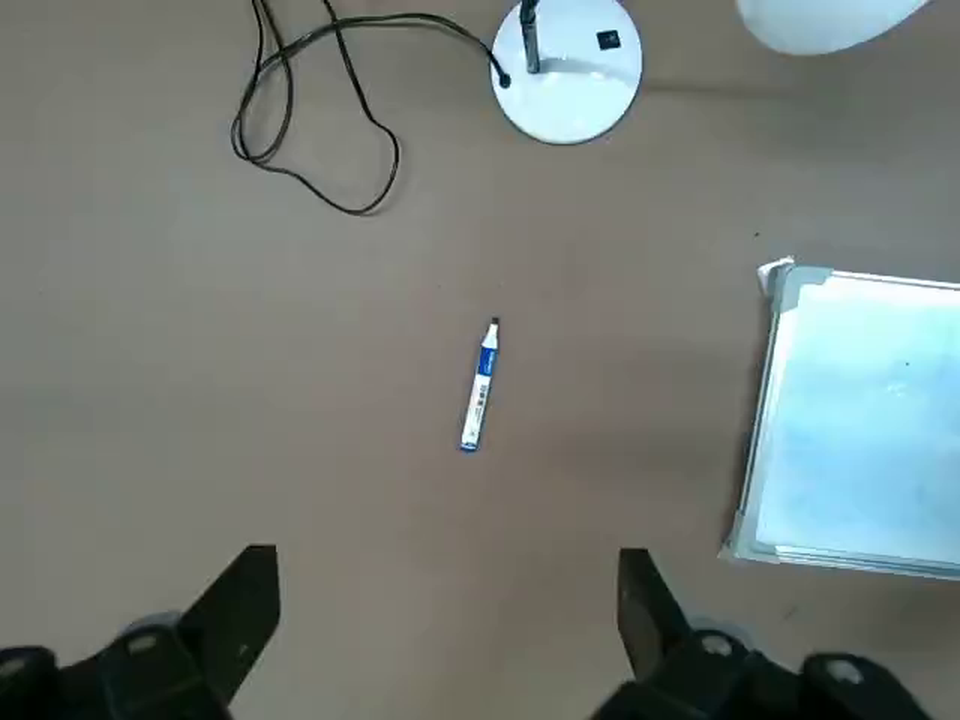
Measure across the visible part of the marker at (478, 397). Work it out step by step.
True size ≈ 13.4 cm
Edges: (467, 450), (496, 318)
Size in pixels = √((496 - 467)² + (450 - 318)²) = 135 px
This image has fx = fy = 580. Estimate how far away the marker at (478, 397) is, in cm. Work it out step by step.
Depth = focal length · true size / size in pixels = 580 · 13.4 / 135 = 57.6 cm
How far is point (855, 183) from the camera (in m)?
0.549
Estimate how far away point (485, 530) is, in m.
0.605
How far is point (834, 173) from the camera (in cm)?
54.9
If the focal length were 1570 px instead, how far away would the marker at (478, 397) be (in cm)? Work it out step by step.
Depth = focal length · true size / size in pixels = 1570 · 13.4 / 135 = 155.8 cm
